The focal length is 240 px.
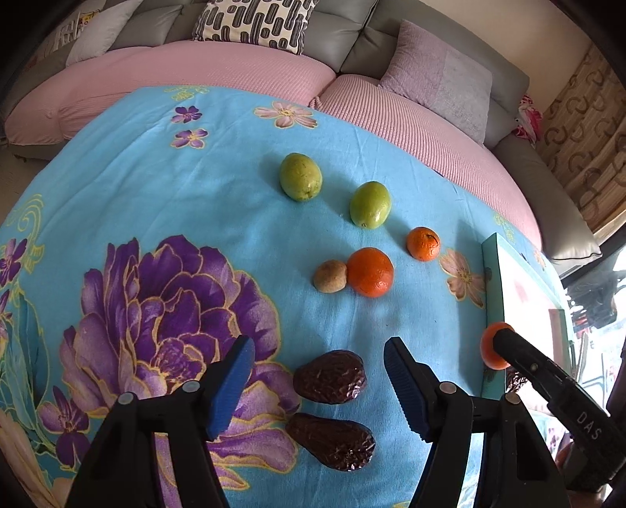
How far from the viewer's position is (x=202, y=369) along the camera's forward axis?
0.125 metres

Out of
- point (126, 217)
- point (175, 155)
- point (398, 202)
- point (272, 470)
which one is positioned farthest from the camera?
point (398, 202)

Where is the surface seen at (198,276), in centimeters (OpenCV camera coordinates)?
(-7.9, 0.1, 14.7)

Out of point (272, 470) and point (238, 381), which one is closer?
point (238, 381)

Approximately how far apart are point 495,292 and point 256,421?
0.894ft

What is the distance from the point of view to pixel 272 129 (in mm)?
249

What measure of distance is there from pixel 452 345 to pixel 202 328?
0.209 m

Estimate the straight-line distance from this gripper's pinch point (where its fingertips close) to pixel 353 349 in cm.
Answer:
4.6

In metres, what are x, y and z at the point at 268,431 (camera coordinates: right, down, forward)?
(-0.030, 0.095, 0.122)

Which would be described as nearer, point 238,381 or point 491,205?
point 238,381

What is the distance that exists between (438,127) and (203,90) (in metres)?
0.540

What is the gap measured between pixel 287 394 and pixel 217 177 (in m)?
0.187

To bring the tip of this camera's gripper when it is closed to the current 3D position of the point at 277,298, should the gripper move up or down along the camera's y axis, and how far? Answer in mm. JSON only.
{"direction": "up", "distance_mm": 19}

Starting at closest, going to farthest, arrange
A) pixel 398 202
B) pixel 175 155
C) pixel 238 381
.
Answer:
pixel 238 381, pixel 175 155, pixel 398 202

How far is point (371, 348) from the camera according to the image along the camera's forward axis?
16.8 cm

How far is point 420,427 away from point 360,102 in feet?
1.757

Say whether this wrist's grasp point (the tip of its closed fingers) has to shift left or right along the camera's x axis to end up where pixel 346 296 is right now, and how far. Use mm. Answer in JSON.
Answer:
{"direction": "right", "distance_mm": 23}

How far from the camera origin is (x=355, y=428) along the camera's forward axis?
0.391 ft

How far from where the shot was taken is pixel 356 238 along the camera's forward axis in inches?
8.53

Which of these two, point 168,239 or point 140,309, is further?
point 168,239

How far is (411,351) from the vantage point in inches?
6.97

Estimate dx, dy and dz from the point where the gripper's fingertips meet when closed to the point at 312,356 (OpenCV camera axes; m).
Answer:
(-0.003, 0.019, 0.021)

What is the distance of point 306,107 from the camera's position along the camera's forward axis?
0.985ft

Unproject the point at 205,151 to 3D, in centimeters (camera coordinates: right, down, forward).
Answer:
(-11.3, -12.6, 20.1)

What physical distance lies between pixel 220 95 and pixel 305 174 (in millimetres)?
222

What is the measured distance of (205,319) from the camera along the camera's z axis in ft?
0.451

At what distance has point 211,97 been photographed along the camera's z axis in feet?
0.805
